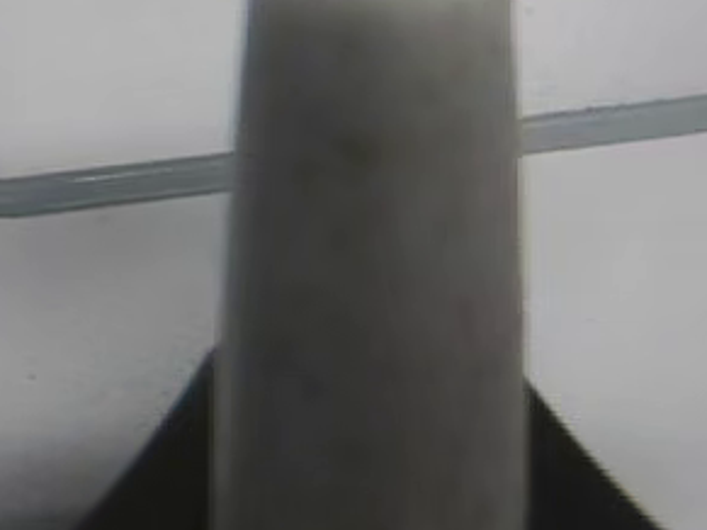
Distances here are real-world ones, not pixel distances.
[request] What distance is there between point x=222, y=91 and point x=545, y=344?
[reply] They're about 9.0 centimeters apart.
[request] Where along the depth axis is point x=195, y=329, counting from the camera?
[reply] The depth is 25.9 centimeters.
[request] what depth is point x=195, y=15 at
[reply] I'd say 23.8 centimeters.
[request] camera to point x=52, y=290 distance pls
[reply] I'd say 25.5 centimeters.
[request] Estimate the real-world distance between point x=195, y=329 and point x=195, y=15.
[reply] Roughly 6.7 centimeters in a straight line.
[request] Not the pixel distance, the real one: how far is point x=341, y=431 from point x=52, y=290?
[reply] It's about 18.7 centimeters.
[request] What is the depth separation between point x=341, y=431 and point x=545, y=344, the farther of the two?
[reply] 18.7 centimeters behind.
